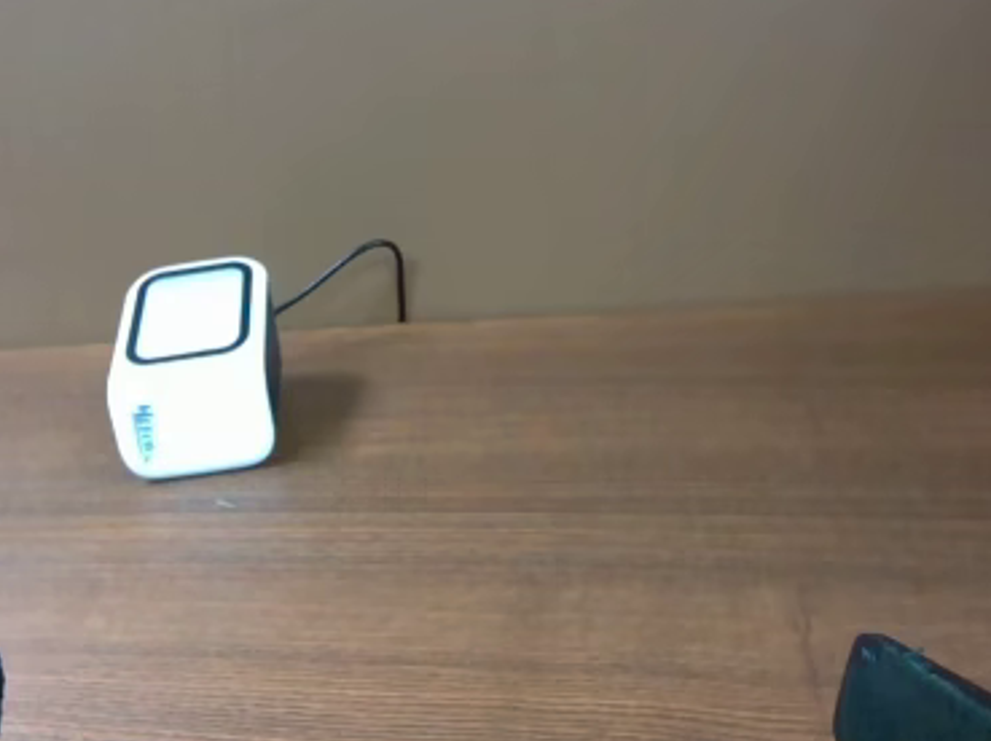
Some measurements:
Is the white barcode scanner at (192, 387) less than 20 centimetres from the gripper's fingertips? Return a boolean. False
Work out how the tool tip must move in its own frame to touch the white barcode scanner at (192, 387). 12.6 centimetres left, then 14.2 centimetres down, then 35.2 centimetres forward
